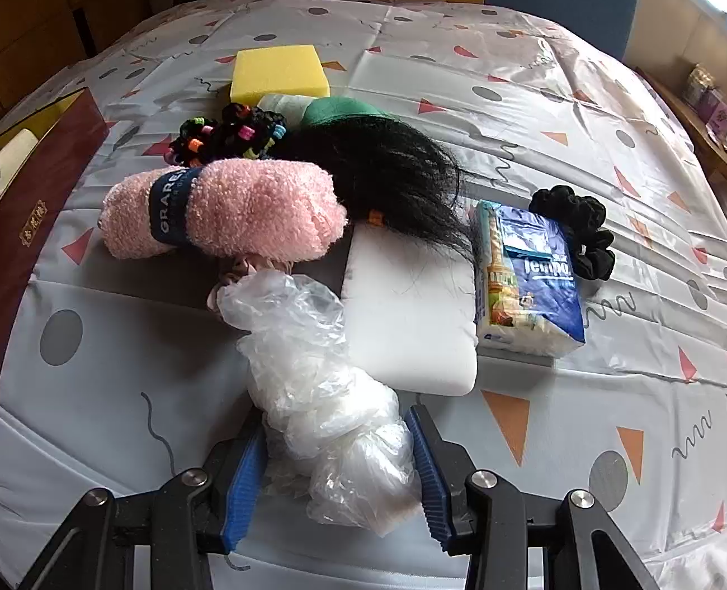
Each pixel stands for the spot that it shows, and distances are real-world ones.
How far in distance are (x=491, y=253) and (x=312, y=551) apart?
14.5 centimetres

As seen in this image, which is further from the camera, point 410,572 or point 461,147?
point 461,147

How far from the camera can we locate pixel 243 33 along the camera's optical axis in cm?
34.9

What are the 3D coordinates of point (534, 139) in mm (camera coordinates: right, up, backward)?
(147, 135, -248)

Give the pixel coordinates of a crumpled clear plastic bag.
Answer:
(318, 379)

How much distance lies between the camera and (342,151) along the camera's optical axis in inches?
5.92

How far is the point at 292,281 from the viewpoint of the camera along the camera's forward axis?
114 millimetres

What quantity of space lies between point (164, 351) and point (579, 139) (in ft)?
1.221

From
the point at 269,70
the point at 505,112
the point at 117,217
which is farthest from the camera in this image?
the point at 505,112

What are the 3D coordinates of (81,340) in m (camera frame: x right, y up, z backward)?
(-0.140, -0.020, -0.128)

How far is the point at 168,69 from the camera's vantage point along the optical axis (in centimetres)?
28.9

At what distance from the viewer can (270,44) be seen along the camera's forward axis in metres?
0.326

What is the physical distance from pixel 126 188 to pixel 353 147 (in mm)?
114

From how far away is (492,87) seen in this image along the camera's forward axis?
29.3cm

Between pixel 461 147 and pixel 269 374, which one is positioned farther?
pixel 461 147

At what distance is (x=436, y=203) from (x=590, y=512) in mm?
132

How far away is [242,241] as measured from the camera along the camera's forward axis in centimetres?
11.7

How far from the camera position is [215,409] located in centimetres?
12.4
